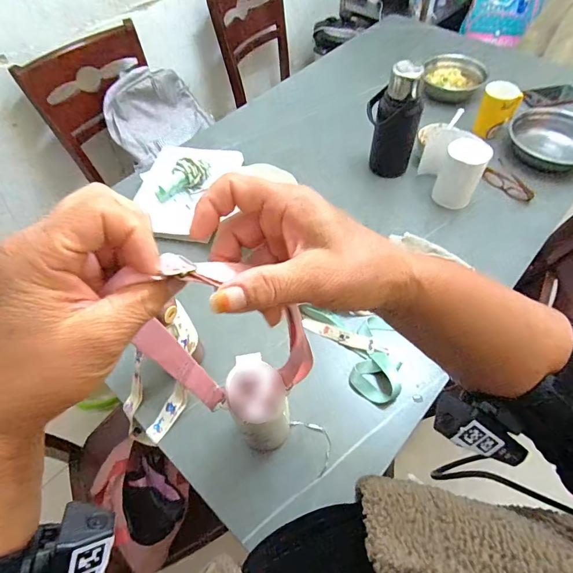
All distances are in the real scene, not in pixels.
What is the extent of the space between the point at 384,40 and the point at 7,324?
1.497 meters

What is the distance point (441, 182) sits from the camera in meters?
0.841

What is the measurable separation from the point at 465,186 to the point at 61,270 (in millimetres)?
821

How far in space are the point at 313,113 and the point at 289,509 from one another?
1.009m

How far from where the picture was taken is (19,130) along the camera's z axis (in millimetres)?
1259

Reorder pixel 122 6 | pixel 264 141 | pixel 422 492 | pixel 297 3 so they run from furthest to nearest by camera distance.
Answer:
pixel 297 3
pixel 122 6
pixel 264 141
pixel 422 492

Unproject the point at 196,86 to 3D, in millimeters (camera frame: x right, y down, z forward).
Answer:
(-385, -855, 1613)

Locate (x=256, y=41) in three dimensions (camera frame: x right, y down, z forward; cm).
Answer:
(-12.4, -99.9, 153.6)

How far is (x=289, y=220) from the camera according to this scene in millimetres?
217

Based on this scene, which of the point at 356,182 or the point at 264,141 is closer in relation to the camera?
the point at 356,182

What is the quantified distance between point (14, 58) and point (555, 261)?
4.974 ft

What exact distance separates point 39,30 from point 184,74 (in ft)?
1.784

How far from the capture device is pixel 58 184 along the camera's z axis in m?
1.434

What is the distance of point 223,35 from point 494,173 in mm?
1116

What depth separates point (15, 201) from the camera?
1372 millimetres

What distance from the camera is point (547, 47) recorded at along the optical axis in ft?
4.541

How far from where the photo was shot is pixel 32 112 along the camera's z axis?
4.086ft

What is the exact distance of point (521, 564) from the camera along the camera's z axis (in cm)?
19.6

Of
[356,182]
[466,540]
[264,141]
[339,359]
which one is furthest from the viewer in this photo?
[264,141]

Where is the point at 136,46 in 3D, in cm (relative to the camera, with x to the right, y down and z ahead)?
(-49.2, -78.8, 123.6)

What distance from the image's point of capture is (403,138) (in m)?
0.823

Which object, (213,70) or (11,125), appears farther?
(213,70)
